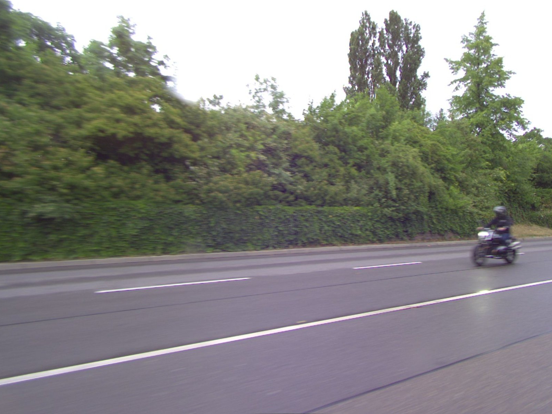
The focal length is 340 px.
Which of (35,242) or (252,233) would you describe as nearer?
(35,242)

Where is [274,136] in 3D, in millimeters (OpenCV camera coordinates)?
(-24, -2874, 14501)

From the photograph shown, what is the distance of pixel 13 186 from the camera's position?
8.97m

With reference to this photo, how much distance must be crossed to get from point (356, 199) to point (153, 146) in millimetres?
8490

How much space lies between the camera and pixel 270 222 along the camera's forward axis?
480 inches

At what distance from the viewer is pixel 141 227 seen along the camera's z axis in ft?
33.6

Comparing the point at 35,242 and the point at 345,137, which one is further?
the point at 345,137

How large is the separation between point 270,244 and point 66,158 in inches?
262

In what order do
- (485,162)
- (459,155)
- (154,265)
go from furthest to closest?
(485,162)
(459,155)
(154,265)

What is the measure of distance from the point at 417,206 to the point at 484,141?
14563mm

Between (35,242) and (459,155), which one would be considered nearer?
(35,242)

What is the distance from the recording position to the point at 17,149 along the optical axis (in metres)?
9.03

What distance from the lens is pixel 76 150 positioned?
988 centimetres

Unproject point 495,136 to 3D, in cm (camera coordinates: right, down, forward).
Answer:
(1522, -470, 2292)

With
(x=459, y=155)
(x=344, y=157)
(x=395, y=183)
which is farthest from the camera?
(x=459, y=155)

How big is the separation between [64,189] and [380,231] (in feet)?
38.0

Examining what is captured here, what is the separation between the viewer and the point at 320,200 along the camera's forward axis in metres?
14.8

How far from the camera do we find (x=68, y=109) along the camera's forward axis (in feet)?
35.5

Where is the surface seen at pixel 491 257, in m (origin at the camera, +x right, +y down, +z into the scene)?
(6.53, 1.48, 9.97)

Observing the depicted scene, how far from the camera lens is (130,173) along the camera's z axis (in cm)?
1058

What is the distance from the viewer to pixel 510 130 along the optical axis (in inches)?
959

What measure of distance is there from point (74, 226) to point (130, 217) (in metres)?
1.39

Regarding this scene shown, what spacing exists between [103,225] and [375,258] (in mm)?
7888
